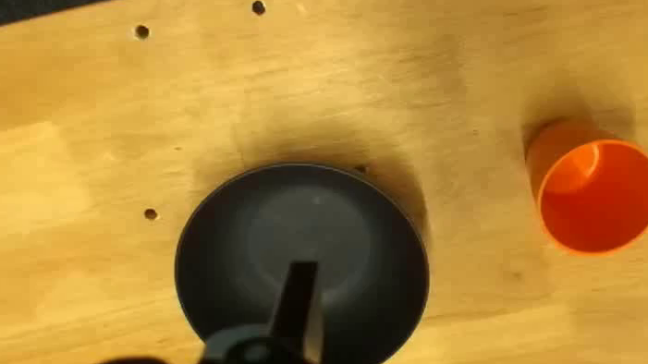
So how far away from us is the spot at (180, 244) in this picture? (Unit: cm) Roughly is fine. 47 cm
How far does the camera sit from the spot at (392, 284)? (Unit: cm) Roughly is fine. 52 cm
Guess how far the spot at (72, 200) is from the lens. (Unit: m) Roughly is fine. 0.53 m
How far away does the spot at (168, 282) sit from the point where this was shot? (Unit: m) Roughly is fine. 0.55 m
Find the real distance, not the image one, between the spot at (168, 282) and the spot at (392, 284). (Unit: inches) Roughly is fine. 7 in
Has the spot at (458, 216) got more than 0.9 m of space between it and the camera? no
